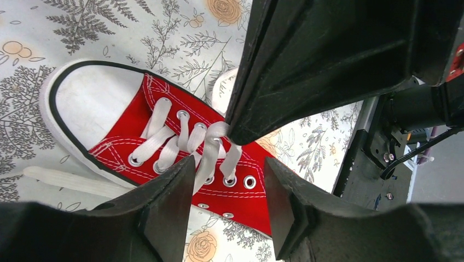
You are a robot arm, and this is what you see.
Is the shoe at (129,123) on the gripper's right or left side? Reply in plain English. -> The lateral correction needed for the shoe at (129,123) is to the left.
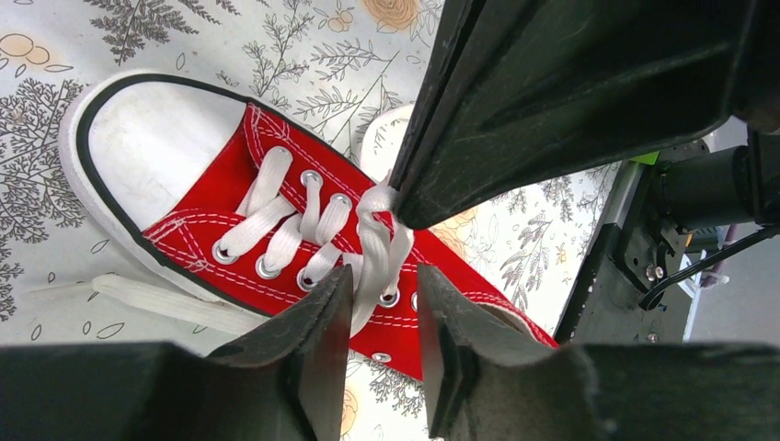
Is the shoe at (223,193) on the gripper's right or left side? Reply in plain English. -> The lateral correction needed for the shoe at (223,193) is to the left.
